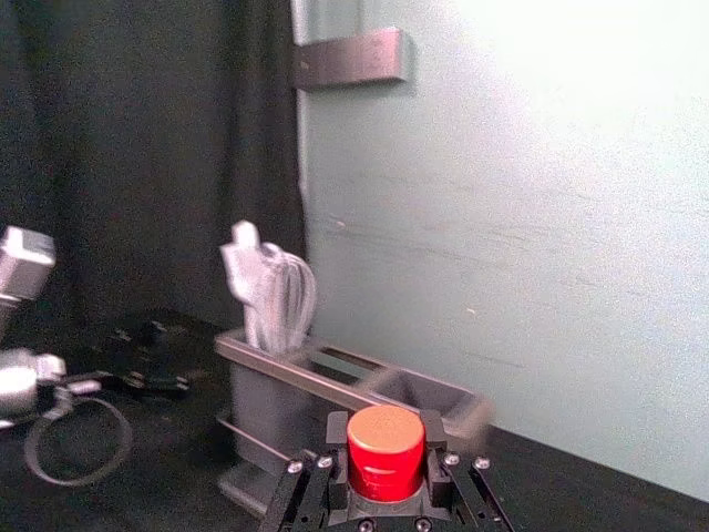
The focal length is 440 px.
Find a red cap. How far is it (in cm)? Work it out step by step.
Pixel: (384, 435)
Endpoints: (349, 453), (422, 453)
Span in the image = 422 - 349 = 73 px
Physical span: about 2.3 cm
Depth = focal length * physical span / span in the image = 440 * 2.3 / 73 = 13.9 cm
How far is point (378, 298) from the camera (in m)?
0.978
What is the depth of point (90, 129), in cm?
75.5
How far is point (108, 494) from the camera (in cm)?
41.4
